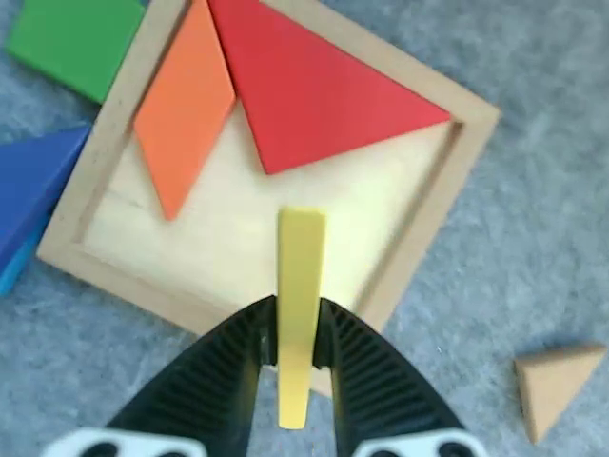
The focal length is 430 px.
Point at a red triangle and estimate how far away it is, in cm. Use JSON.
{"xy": [314, 95], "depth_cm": 14.7}
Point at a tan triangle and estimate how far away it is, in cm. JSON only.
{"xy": [553, 381], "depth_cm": 16.9}
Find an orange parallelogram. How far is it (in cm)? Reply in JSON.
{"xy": [185, 120], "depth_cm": 14.5}
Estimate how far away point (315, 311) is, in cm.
10.9
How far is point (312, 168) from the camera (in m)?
0.158
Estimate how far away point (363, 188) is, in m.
0.160
